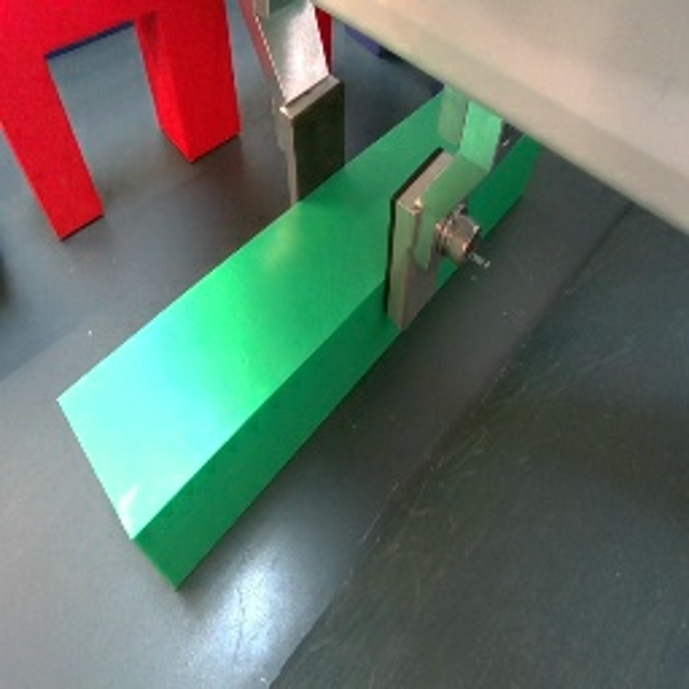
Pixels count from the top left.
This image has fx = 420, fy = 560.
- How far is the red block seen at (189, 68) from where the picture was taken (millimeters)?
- The red block seen at (189, 68) sits about 178 mm away.
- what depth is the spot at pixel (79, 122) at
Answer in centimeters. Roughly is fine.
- 21 cm.
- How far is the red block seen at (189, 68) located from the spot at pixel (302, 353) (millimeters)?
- Straight line: 119 mm.
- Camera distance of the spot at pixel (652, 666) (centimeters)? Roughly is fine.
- Its depth is about 7 cm.
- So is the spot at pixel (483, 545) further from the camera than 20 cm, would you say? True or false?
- false
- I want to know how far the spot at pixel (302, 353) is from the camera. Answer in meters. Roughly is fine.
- 0.12 m or so.
